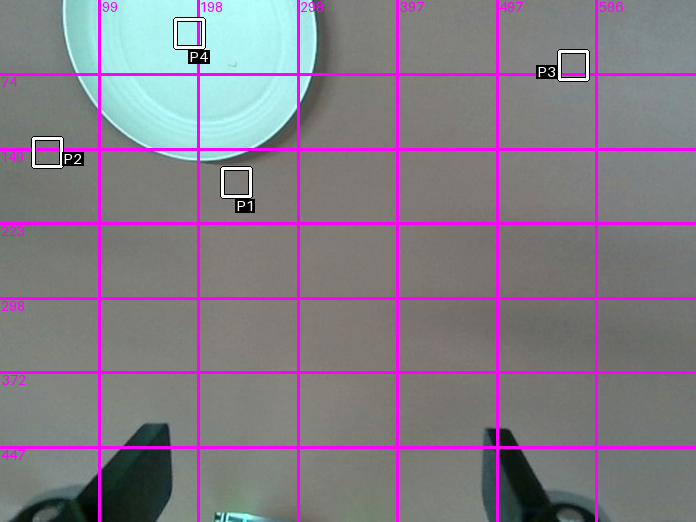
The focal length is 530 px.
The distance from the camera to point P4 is 19.2 inches.
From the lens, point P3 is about 18.8 inches away.
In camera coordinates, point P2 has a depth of 21.2 inches.
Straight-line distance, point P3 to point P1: 13.5 inches.
